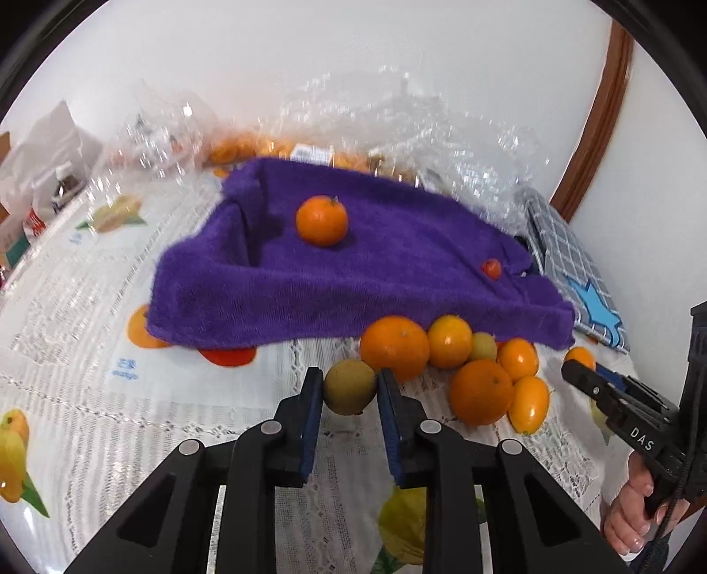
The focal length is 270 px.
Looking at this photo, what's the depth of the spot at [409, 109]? 0.349 m
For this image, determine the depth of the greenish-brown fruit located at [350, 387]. 0.110 m
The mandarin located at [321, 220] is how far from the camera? 0.199 m
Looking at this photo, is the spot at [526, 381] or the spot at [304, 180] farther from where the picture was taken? the spot at [304, 180]
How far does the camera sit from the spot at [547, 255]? 0.326 m
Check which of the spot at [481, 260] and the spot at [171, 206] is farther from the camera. the spot at [481, 260]
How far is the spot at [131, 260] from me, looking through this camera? 0.156 m
